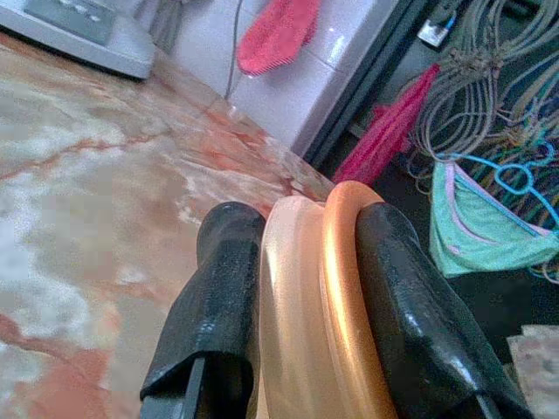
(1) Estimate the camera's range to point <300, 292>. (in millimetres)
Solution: It's 73 millimetres away.
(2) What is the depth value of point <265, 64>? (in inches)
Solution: I'd estimate 29.7 inches.
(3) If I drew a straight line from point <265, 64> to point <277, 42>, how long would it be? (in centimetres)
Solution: Estimated: 5.0 centimetres.
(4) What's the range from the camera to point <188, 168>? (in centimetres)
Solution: It's 42.2 centimetres away.
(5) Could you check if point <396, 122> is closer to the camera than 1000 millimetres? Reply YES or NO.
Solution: YES
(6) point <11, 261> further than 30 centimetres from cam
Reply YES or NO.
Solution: NO
